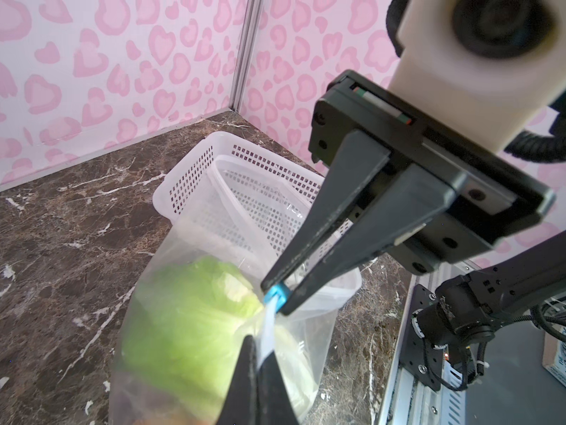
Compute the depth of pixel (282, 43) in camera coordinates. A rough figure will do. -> It's about 70 cm away.
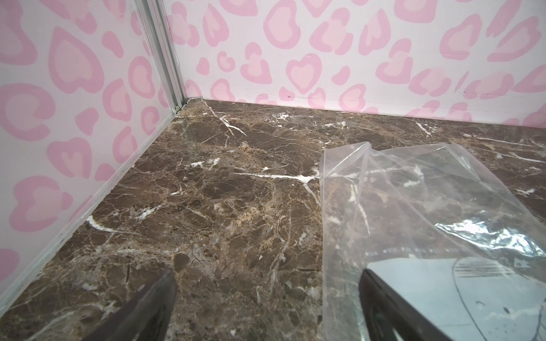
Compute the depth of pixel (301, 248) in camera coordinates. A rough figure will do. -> It's about 20 cm away.
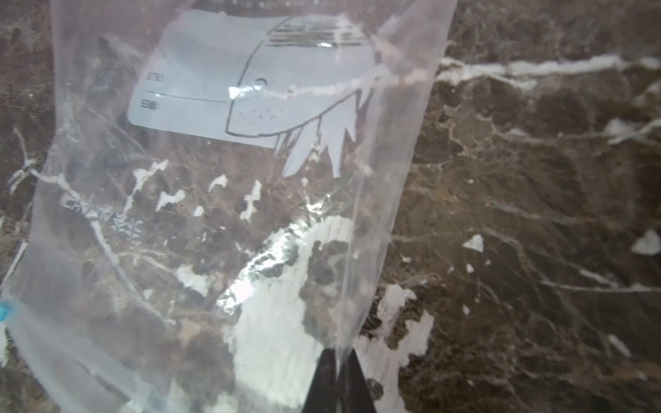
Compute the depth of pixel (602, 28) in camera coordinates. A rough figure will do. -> It's about 10 cm away.
